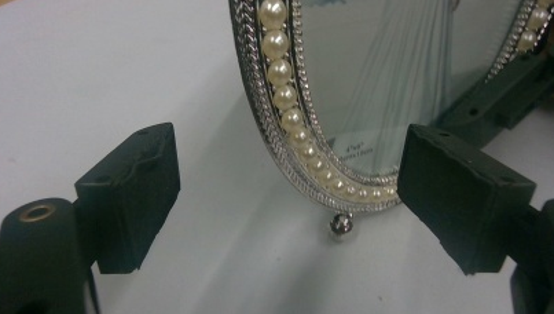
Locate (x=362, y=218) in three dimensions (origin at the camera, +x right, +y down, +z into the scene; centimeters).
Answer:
(4.2, 3.0, 14.7)

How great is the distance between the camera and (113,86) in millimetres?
189

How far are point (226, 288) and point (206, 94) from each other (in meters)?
0.119

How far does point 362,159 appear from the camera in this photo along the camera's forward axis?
0.124 m

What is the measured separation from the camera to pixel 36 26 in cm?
22.3

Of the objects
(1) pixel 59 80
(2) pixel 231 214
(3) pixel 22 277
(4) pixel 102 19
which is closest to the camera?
(3) pixel 22 277

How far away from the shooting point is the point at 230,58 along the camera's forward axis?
216 millimetres

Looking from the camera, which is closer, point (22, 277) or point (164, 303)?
point (22, 277)

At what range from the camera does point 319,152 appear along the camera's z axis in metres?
0.099

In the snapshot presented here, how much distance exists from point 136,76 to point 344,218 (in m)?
0.160

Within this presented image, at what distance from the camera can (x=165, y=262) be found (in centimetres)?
12.7

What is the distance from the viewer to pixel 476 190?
0.074 m

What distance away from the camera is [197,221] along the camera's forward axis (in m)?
0.139

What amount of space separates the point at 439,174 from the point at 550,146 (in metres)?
0.157

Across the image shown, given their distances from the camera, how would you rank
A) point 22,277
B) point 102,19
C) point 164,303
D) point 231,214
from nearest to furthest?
point 22,277 < point 164,303 < point 231,214 < point 102,19

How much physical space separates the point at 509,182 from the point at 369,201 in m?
0.064

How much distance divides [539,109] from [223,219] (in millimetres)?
223

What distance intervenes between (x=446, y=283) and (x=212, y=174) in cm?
11.9

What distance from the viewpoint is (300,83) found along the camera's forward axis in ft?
0.290

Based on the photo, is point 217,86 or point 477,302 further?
point 217,86

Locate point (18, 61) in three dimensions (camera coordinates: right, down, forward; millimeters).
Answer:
(-176, -65, 197)

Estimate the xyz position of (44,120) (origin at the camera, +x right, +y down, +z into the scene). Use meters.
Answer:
(-0.134, -0.021, 0.168)

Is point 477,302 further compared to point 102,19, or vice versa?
point 102,19
